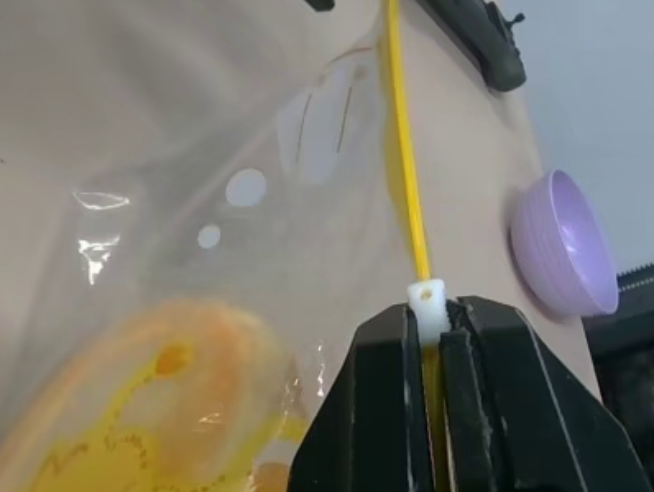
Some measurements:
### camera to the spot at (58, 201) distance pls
~8.6in

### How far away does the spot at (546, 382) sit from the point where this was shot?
~2.7in

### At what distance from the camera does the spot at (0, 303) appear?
~7.6in

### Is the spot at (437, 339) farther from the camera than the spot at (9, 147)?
no

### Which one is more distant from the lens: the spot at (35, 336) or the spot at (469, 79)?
the spot at (469, 79)

